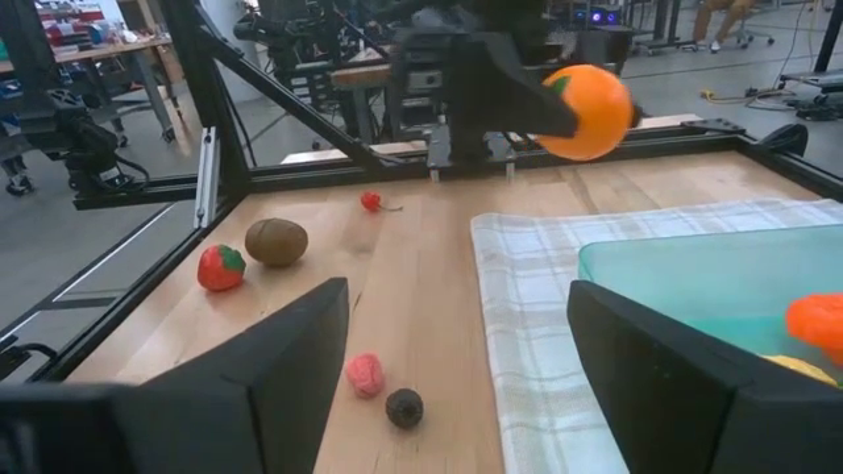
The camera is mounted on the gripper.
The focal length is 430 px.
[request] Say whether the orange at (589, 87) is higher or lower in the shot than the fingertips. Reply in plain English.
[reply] In the shot, the orange at (589, 87) appears higher than the fingertips.
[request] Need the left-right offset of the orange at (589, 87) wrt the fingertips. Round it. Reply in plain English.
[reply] Taken left-right from the claw, the orange at (589, 87) is located 9 centimeters to the right.
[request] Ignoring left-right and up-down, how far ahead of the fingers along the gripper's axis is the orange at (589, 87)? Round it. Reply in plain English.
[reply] Measured along the approach axis, the fingertips are short of the orange at (589, 87) by 16 centimeters.
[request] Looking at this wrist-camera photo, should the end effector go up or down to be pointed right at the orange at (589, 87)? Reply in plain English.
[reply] To aim directly at the orange at (589, 87), the end effector must shift, in its own camera frame, up.
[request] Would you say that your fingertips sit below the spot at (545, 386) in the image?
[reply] No.
